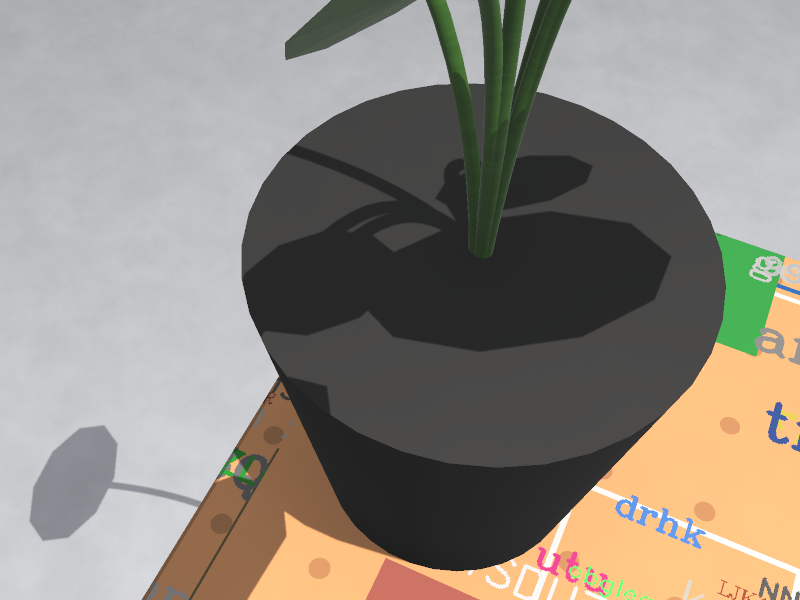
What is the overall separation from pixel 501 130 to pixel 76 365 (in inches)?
39.76

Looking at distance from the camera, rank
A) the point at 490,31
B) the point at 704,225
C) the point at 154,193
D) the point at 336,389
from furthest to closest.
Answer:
the point at 154,193
the point at 704,225
the point at 336,389
the point at 490,31

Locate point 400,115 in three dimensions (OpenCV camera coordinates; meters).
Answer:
(0.000, -0.055, 0.308)

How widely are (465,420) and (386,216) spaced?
6.7cm

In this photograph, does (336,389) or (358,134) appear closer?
(336,389)

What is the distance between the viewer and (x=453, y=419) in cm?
24.7

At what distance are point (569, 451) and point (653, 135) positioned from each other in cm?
122.2

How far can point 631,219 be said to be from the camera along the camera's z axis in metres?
0.286

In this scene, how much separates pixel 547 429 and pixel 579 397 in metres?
0.013

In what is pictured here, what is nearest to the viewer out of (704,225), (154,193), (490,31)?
(490,31)

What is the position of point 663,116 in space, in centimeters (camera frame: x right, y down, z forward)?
(36.6, -25.5, 141.9)

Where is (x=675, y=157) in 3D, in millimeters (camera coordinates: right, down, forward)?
(370, -191, 1374)

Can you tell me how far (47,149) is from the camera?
134.8 centimetres

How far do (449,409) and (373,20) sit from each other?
4.15 inches

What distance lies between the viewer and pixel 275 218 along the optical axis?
0.927 ft

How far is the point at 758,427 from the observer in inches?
15.11

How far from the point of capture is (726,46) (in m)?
1.509

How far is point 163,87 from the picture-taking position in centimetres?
142.3

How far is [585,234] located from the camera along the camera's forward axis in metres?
0.283

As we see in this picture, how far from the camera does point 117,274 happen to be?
1232mm

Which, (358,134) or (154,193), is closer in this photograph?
(358,134)

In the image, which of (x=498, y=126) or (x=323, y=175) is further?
(x=323, y=175)

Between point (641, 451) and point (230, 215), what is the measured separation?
0.978m
